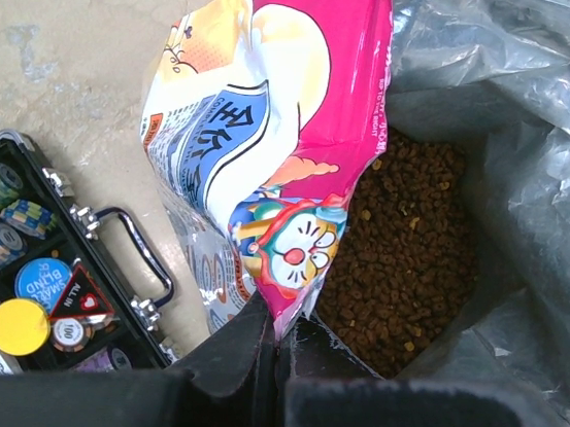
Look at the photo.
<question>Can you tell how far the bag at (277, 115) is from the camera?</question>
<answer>The camera is 13.1 cm from the bag at (277, 115).</answer>
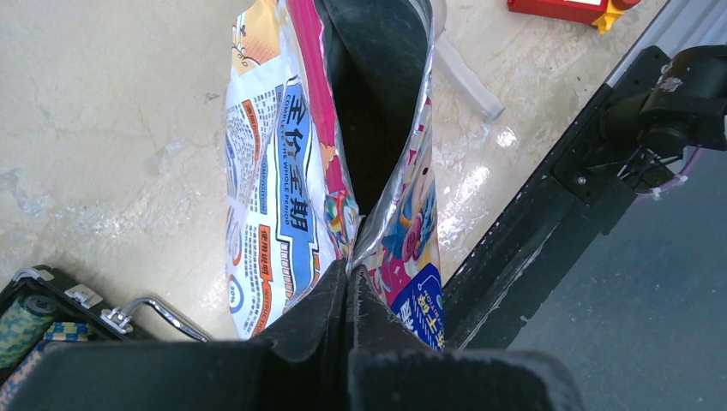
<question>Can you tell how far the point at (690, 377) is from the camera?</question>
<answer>The camera is 48.7 cm from the point at (690, 377).</answer>
